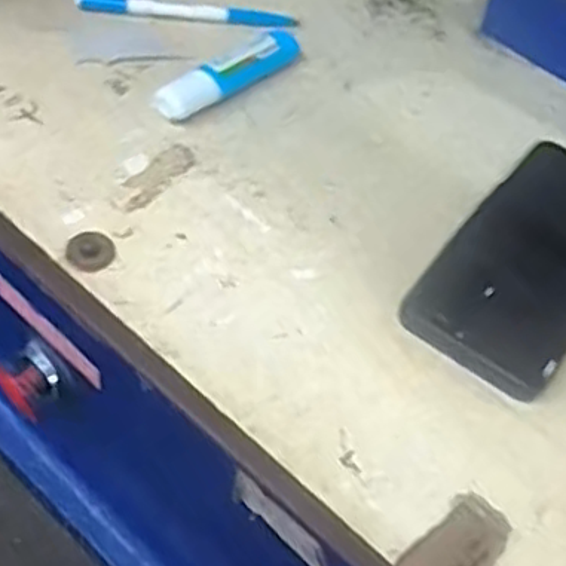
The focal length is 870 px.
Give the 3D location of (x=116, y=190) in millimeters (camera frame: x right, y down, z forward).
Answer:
(-87, -48, 448)

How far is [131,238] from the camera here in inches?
16.97

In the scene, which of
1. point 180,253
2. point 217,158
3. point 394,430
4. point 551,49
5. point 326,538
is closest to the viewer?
point 326,538

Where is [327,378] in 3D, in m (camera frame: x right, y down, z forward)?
(0.020, 0.043, 0.398)

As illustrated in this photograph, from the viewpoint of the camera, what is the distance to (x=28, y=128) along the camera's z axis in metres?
0.468

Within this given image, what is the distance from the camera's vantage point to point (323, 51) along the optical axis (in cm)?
54.7

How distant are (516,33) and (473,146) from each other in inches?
4.26

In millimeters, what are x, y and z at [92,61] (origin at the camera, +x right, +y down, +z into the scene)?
(-113, -131, 509)

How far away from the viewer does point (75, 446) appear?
1.794 ft

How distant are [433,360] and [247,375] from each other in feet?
0.297

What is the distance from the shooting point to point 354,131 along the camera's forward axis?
50.6 cm

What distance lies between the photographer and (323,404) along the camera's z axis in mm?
388

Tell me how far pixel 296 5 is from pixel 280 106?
0.344ft

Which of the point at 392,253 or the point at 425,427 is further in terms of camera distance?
the point at 392,253

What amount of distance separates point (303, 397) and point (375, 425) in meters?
0.034

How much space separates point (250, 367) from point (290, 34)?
233 mm

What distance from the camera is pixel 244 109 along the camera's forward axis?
501 millimetres

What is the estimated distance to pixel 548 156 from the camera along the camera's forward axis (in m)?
0.498

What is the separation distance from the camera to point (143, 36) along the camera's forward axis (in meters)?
0.530

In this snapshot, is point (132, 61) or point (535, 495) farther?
point (132, 61)

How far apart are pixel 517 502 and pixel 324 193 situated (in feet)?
0.610

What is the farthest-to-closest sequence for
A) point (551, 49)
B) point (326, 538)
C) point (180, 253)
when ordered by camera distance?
point (551, 49)
point (180, 253)
point (326, 538)

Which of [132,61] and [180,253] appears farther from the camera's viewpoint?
[132,61]
